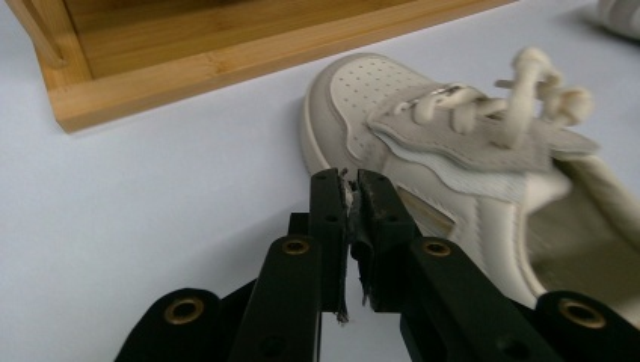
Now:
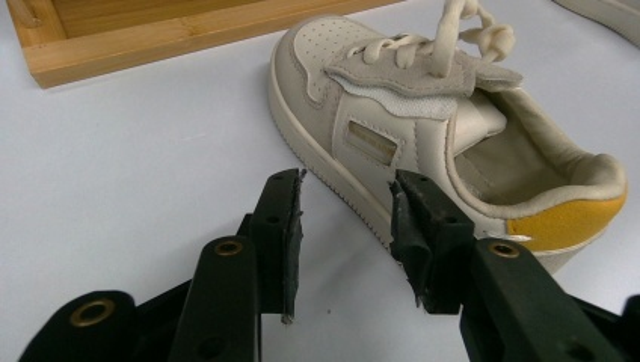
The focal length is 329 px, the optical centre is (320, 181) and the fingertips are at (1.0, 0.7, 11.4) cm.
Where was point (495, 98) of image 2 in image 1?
[563, 164]
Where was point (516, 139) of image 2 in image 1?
[581, 203]
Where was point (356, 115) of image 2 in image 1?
[406, 181]
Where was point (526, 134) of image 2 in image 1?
[594, 201]
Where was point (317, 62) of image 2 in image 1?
[358, 113]
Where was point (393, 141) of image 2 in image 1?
[450, 218]
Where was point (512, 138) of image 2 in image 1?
[575, 201]
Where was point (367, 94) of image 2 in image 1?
[419, 160]
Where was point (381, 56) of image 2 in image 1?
[434, 116]
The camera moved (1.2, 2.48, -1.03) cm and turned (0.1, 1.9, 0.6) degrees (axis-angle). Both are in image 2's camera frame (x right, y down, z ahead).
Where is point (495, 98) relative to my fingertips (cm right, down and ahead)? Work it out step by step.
Same point in image 1: (563, 164)
Lens distortion: small
Corrected for the turn = (563, 164) rotated by (-0.1, -1.9, -0.6) degrees = (546, 163)
Disparity in y = 163 - 98 = 65 px
Pixels from centre = 163 - 181 = -18 px
Depth = (focal length * move down - pixels from centre * move ahead) / disparity = (329 * 2.48 - (-18) * (-1.03)) / 65 = (815.92 - 18.54) / 65 = 797.38 / 65 = 12.3 cm
Right of the camera = (x - centre x) * depth / focal length = (495 - 320) * 12.3 / 329 = 6.5 cm
Down from the camera = (y - centre y) * depth / focal length = (98 - 181) * 12.3 / 329 = -3.1 cm
From the fingertips = (right, down, depth) - fingertips = (6.5, -3.1, 12.3) - (1.0, 0.7, 11.4) = (5.5, -3.8, 0.9) cm
Between the fingers? no
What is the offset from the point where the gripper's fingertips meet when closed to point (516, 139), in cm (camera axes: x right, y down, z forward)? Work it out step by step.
Same point in image 1: (581, 203)
Lens distortion: small
Corrected for the turn = (581, 203) rotated by (-0.1, -1.9, -0.6) degrees = (564, 200)
Disparity in y = 200 - 139 = 61 px
Pixels from centre = 200 - 181 = 19 px
Depth = (focal length * move down - pixels from centre * move ahead) / disparity = (329 * 2.48 - 19 * (-1.03)) / 61 = (815.92 - (-19.57)) / 61 = 835.49 / 61 = 13.7 cm
Right of the camera = (x - centre x) * depth / focal length = (516 - 320) * 13.7 / 329 = 8.2 cm
Down from the camera = (y - centre y) * depth / focal length = (139 - 181) * 13.7 / 329 = -1.7 cm
From the fingertips = (right, down, depth) - fingertips = (8.2, -1.7, 13.7) - (1.0, 0.7, 11.4) = (7.2, -2.4, 2.3) cm
Between the fingers? no
